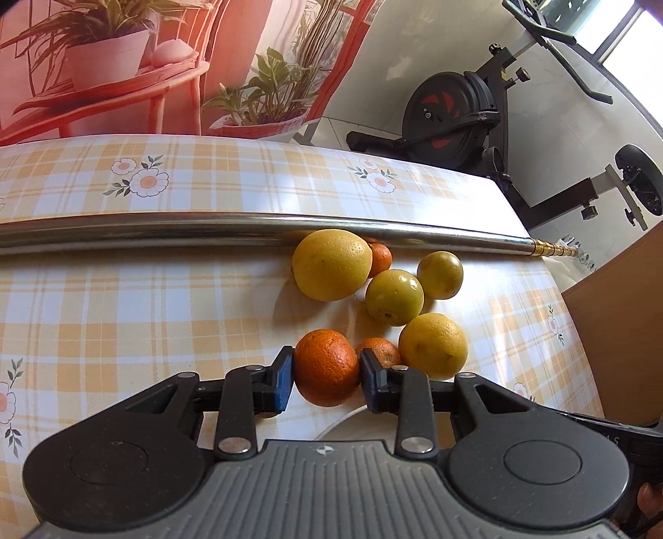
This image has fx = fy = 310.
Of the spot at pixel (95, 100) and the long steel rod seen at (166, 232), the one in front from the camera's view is the long steel rod seen at (166, 232).
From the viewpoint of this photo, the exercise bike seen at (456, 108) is ninety-seven centimetres away.
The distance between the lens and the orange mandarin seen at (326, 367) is thirteen centimetres.
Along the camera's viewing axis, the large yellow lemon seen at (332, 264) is twenty-one centimetres out.
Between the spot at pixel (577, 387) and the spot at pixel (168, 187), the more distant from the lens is the spot at pixel (577, 387).
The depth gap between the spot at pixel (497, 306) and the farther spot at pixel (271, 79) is twenty-eight centimetres.
